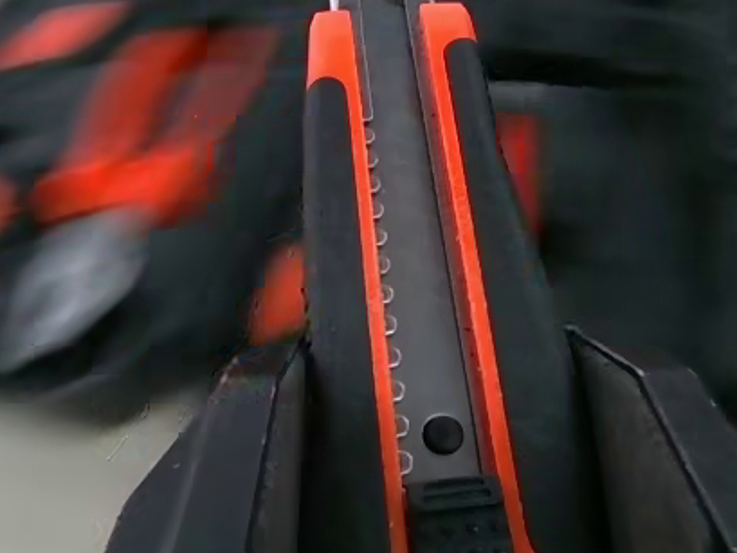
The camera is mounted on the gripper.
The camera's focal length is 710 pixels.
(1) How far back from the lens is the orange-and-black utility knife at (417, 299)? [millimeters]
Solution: Around 91 mm.
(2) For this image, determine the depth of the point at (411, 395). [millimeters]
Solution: The camera is 84 mm from the point at (411, 395).
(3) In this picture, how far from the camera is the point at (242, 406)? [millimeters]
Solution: Its depth is about 69 mm.
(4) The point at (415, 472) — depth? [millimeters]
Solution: Its depth is about 78 mm.
